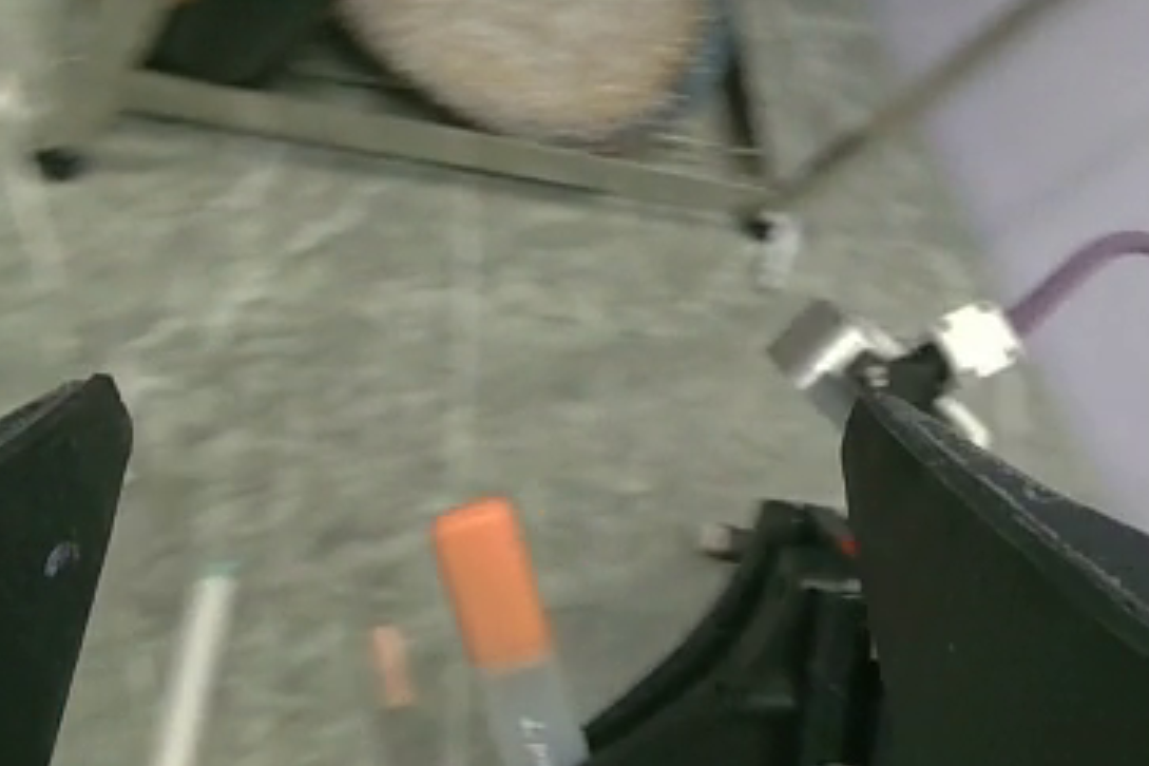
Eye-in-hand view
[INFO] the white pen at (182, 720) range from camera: 413 millimetres
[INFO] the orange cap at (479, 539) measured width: 23 millimetres
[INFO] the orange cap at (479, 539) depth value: 328 millimetres
